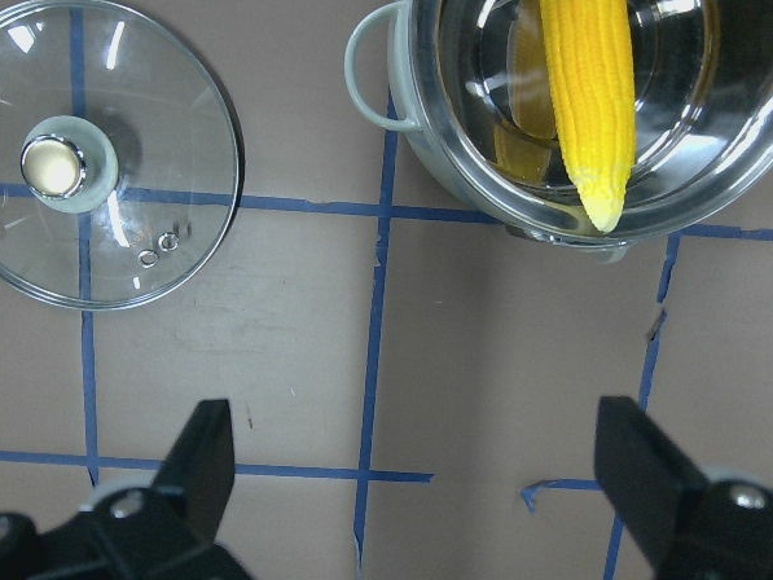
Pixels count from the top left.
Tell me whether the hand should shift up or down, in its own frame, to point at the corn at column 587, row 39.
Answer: In the gripper's frame, the vertical direction toward the corn at column 587, row 39 is up.
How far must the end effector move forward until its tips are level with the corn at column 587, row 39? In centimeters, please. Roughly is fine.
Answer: The approach-axis offset between the TCP and the corn at column 587, row 39 is 23 centimeters.
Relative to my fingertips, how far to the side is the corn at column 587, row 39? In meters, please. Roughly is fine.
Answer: Laterally, the corn at column 587, row 39 lies away from the gripper tips by 0.11 meters to the right.
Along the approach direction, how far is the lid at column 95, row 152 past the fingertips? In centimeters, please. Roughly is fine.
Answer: Along the gripper's pointing direction, the lid at column 95, row 152 lies ahead of the fingertips by 28 centimeters.
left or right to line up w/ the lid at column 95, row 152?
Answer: The lateral correction needed for the lid at column 95, row 152 is to the left.
